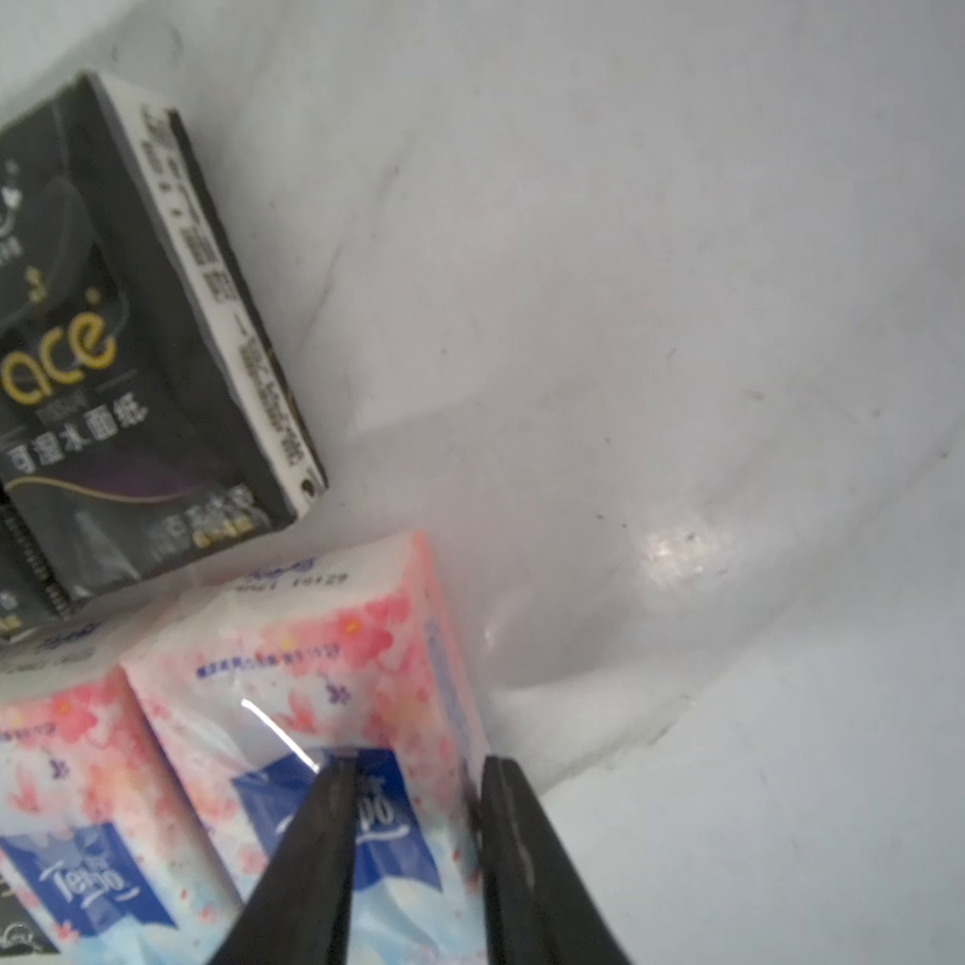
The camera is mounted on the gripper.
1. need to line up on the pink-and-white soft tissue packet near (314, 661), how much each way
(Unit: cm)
Left 1.7 cm; up 2.6 cm.
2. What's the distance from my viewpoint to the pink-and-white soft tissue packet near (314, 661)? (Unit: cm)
8.5 cm.
